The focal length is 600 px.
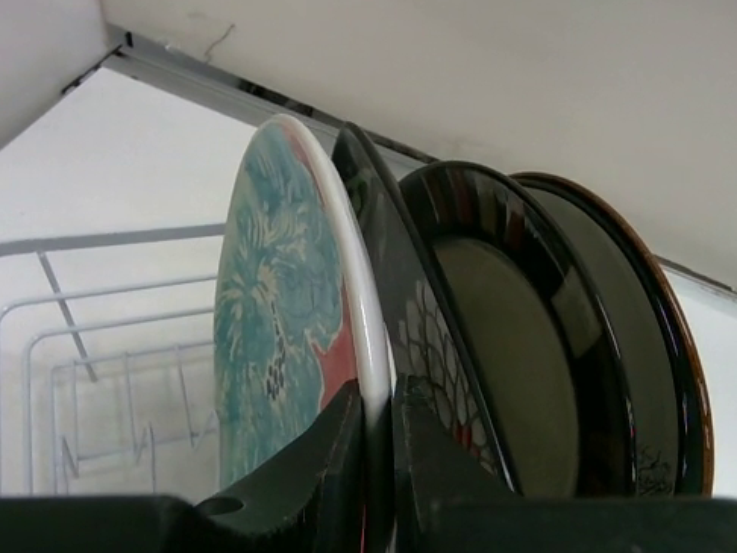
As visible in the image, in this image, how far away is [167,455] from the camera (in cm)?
35.6

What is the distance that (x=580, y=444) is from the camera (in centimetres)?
20.2

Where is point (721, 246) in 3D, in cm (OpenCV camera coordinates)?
(31.3, -2.7, 51.5)

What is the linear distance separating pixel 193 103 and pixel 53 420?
1.014 feet

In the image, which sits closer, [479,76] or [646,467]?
[646,467]

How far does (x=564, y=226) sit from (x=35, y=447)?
0.317 m

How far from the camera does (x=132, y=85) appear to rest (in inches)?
21.72

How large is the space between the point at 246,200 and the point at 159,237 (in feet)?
0.330

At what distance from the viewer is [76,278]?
1.388 ft

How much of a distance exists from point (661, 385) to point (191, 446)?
0.275 metres

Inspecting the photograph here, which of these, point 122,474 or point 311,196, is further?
point 122,474

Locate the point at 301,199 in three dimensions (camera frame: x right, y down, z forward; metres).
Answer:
(-0.021, -0.024, 0.195)

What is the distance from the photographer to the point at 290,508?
7.2 cm

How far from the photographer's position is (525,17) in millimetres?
442

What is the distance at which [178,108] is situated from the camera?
544 millimetres

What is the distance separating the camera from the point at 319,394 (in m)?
0.189

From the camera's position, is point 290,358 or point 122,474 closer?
point 290,358

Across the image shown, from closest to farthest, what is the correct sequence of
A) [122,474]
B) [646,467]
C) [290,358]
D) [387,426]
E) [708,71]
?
[387,426] < [646,467] < [290,358] < [122,474] < [708,71]

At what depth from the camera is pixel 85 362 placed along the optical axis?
38.0 centimetres

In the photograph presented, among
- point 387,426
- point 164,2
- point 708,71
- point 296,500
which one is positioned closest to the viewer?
point 296,500

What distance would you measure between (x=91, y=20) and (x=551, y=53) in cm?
40.8

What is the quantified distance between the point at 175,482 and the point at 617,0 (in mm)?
425

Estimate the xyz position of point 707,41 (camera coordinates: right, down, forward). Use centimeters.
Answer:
(23.4, -16.3, 40.8)
